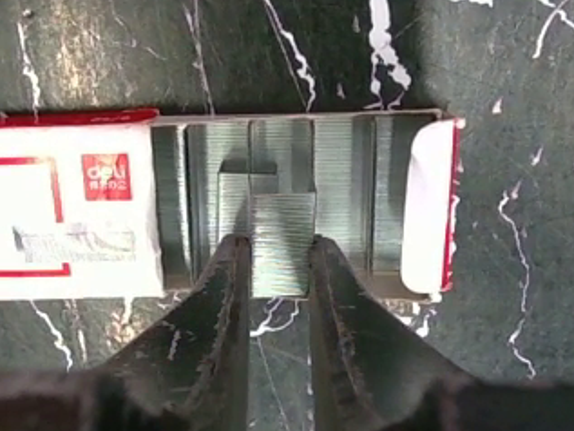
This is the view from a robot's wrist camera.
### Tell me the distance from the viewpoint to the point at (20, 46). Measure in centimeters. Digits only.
14.9

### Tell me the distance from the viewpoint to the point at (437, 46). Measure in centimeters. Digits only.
14.6

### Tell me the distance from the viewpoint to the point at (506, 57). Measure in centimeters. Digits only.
14.6

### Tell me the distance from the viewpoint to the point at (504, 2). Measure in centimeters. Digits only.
14.2

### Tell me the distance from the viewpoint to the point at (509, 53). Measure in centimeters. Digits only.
14.6

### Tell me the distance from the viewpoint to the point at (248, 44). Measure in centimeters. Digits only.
14.7

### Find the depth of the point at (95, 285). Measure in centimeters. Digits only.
15.5

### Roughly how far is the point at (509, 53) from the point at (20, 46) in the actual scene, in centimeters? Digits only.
10.3

